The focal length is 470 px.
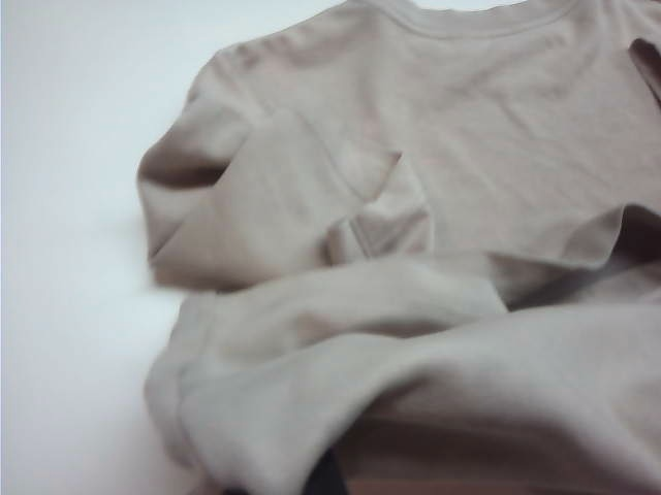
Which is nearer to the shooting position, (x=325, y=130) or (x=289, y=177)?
(x=289, y=177)

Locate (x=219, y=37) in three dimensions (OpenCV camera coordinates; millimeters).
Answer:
(-76, -134, 298)

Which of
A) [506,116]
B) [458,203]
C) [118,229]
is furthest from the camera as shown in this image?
[506,116]

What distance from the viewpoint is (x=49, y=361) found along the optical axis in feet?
0.711

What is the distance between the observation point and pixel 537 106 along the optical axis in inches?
12.26

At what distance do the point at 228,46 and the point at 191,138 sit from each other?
9.3 centimetres

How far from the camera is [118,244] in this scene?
24.1 cm

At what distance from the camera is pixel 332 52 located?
0.983 feet

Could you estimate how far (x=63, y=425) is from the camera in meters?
0.208

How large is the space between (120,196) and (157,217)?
0.035 meters

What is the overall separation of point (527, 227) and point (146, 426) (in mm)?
227

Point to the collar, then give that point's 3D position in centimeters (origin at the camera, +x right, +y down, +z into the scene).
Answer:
(464, 18), at (8.8, -16.2, 33.1)

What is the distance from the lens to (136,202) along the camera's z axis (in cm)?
25.1

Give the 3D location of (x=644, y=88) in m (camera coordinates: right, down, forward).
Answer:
(0.216, -0.114, 0.332)

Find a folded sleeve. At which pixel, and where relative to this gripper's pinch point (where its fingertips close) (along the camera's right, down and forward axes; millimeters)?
[247, 196], offset (-36, -64, 134)

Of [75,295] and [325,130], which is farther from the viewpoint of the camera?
[325,130]

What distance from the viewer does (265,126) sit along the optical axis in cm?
23.9

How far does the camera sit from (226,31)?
301mm

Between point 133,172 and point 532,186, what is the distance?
0.232 metres
